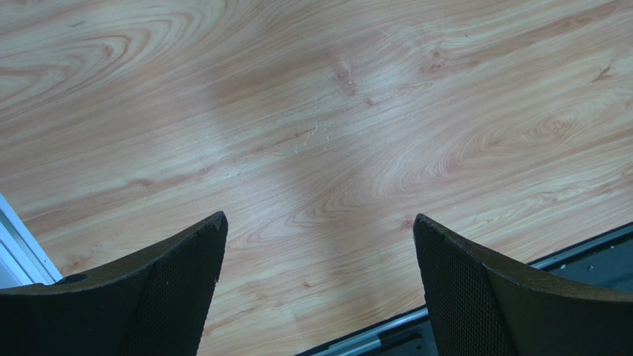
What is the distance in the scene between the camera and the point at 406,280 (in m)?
0.38

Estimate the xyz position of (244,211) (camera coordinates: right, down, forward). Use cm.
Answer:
(-7.7, 3.1, 31.9)

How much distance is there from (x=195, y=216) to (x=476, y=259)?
0.910 ft

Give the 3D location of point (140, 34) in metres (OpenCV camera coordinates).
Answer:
(-0.148, -0.120, 0.259)

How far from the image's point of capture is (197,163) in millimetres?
297

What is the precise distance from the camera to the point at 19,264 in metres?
0.32

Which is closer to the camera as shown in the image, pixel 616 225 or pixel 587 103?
pixel 587 103

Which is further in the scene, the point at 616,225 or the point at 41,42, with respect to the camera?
the point at 616,225

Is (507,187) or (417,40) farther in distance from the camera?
(507,187)

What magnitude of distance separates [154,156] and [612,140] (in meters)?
0.50

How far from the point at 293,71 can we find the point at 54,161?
0.22 metres

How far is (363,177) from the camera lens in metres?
0.33

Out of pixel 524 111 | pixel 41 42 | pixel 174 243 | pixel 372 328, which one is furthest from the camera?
pixel 372 328

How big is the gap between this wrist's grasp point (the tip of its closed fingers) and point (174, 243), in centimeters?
6.5

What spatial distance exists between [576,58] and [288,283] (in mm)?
385

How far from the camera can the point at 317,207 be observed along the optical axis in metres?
0.33

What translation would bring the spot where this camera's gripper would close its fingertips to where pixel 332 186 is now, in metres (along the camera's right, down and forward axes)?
(0.012, -0.013, 0.177)

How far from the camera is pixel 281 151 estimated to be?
1.008ft

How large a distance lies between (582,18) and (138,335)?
436 millimetres

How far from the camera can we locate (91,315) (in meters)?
0.06

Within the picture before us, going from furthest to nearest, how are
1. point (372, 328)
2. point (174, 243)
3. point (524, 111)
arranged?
point (372, 328), point (524, 111), point (174, 243)

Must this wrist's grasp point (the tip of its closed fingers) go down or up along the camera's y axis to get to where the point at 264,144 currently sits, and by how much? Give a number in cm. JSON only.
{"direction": "up", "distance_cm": 5.3}

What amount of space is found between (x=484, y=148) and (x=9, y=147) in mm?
444

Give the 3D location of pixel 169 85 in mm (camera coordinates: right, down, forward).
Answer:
(-131, -82, 274)

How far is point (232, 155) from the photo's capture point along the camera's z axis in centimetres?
30.0

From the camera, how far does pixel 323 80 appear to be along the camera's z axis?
0.964ft

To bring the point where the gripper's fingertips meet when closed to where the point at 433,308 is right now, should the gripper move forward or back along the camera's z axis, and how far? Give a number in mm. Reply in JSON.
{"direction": "back", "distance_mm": 27}
